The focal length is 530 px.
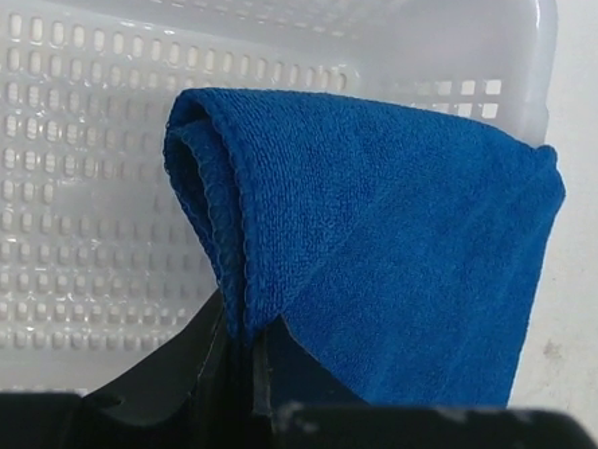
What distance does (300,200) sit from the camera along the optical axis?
0.139 m

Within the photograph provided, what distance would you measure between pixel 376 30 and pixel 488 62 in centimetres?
6.3

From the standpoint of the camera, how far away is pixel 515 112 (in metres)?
0.239

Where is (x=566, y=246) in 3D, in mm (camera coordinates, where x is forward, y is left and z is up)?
(398, -195, -17)

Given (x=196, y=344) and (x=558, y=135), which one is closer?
(x=196, y=344)

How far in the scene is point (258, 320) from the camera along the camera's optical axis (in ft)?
0.372

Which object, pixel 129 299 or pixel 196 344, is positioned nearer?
pixel 196 344

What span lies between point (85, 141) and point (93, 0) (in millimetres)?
69

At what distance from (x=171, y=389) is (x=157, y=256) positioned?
0.220 m

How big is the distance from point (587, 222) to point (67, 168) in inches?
14.14

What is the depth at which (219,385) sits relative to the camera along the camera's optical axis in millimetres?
86

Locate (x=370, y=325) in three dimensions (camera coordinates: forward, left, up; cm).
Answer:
(17.5, -2.3, -3.4)

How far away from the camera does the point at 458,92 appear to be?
26.1cm

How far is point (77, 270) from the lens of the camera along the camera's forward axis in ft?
0.908

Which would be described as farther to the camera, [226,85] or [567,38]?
[567,38]

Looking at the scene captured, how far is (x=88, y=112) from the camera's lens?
10.48 inches

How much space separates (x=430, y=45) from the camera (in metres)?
0.267

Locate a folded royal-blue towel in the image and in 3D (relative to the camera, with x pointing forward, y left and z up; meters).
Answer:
[387,252], at (0.181, -0.030, -0.009)
